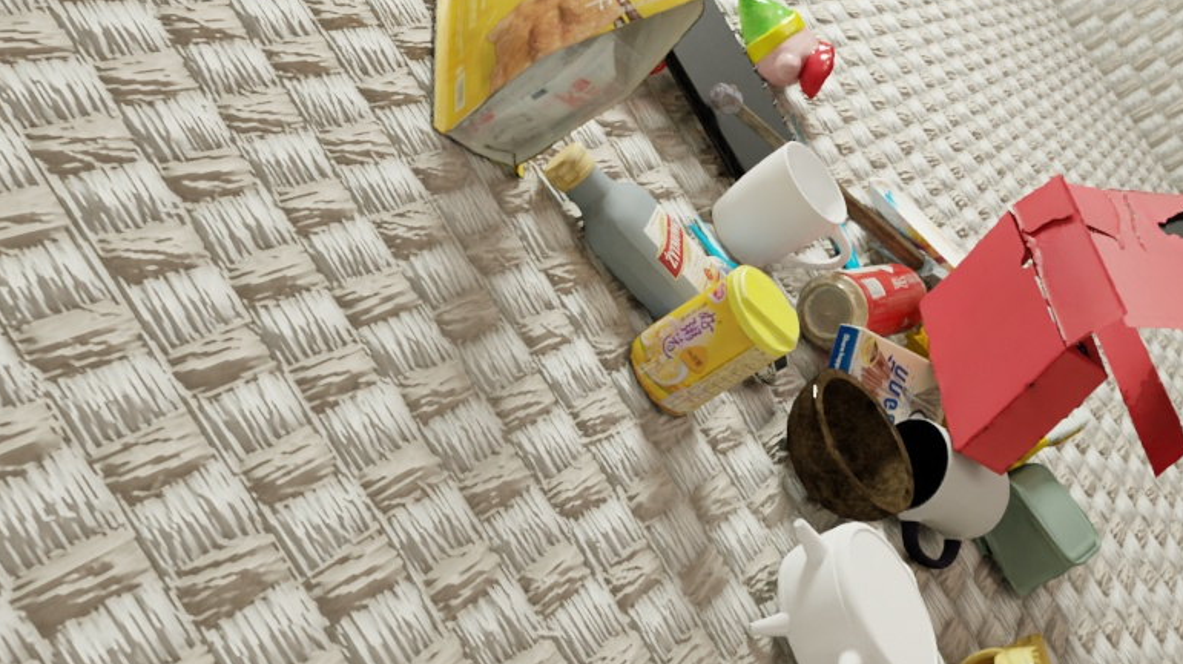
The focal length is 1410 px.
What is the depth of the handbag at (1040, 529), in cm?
129.4
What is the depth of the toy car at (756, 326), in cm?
109.4
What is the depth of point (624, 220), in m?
0.995
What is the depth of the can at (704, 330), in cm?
96.7
